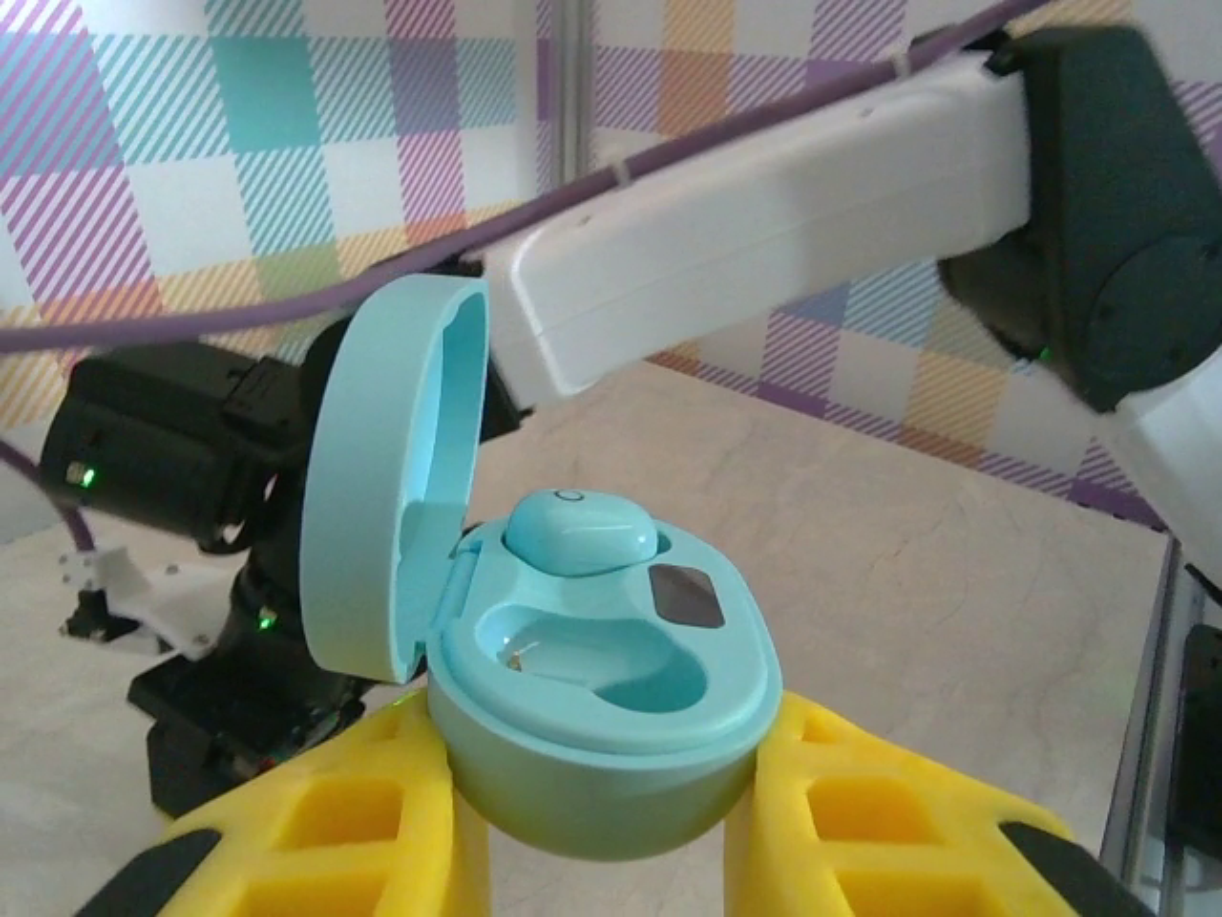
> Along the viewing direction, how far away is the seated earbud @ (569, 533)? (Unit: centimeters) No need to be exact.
Approx. 10 cm
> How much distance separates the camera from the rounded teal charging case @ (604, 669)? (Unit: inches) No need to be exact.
Approx. 3 in
